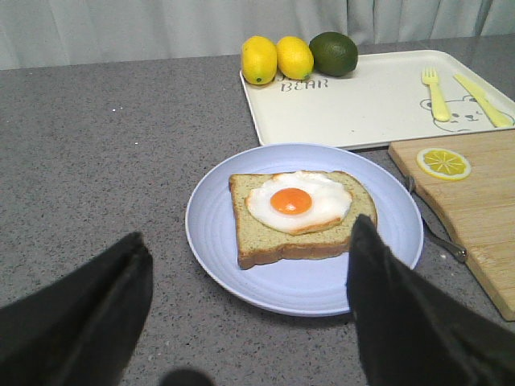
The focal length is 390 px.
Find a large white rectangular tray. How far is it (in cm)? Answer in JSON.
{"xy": [371, 108], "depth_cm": 59.1}
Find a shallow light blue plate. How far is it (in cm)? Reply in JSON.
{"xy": [290, 287], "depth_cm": 35.0}
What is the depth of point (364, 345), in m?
0.100
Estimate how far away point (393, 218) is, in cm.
39.7
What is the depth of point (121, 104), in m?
0.615
